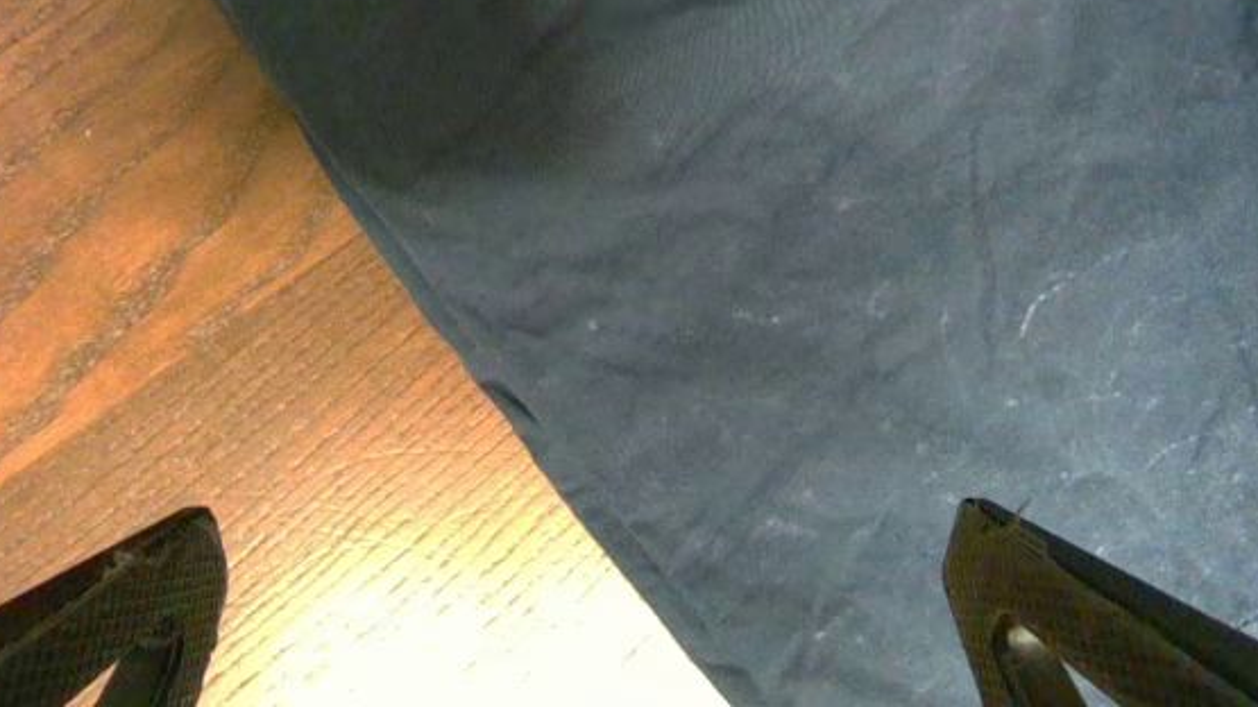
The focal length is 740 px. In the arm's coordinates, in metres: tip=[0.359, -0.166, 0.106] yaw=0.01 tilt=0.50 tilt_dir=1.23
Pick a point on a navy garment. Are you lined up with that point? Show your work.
Navy garment: pixel (882, 232)
Going straight down, the gripper lands at: (503, 437)
Gap right in the picture: about 0.109 m
Gap up in the picture: about 0.059 m
Picture right, in the arm's axes = (cos(yaw), sin(yaw)) = (cos(0.01), sin(0.01)) = (1.000, 0.010)
Picture up, in the arm's axes = (-sin(yaw), cos(yaw)) = (-0.010, 1.000)
Move = gap right * picture right + gap up * picture up = 0.109 * (1.000, 0.010) + 0.059 * (-0.010, 1.000) = (0.108, 0.060) m
Goal = tip + move = (0.359, -0.166) + (0.108, 0.060) = (0.467, -0.106) m
Distance to move = sqrt(0.108^2 + 0.060^2) = 0.124 m
Lined up (within 0.02 m)? 0.124 >= 0.02, so no
